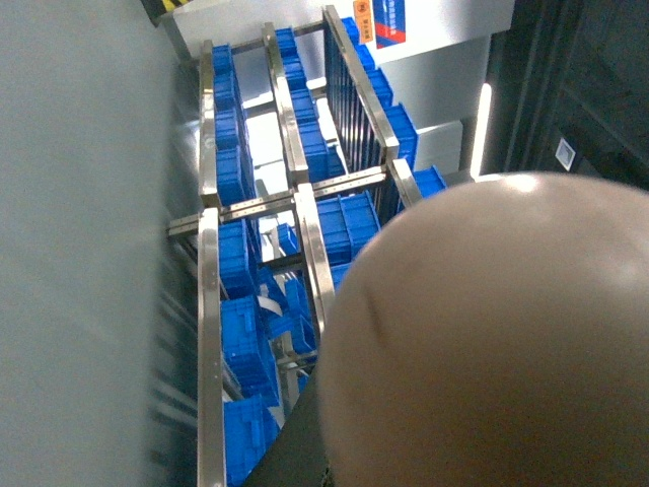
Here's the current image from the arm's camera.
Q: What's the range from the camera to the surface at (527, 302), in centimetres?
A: 6.7 cm
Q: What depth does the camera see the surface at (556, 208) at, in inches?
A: 3.0 in
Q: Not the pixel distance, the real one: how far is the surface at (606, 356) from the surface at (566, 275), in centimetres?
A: 1.4 cm
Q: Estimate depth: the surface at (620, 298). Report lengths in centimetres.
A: 6.4 cm
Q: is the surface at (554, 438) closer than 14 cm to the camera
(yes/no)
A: yes
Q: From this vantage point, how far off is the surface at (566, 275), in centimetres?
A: 6.8 cm
